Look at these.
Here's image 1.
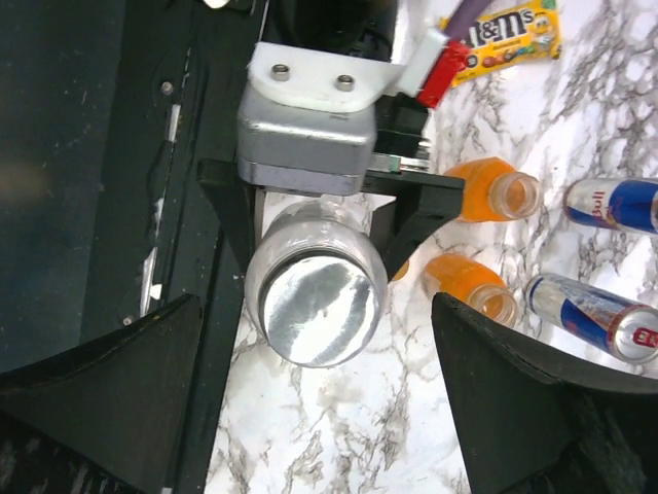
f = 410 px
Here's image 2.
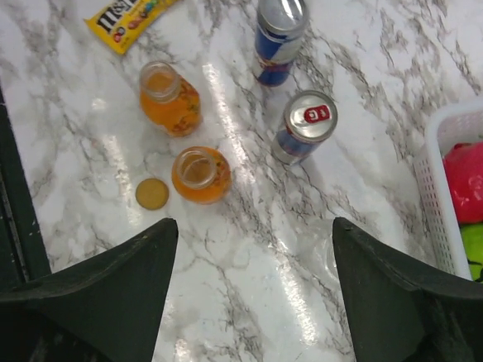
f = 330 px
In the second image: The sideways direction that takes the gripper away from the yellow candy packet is right.
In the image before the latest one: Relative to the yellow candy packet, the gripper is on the left.
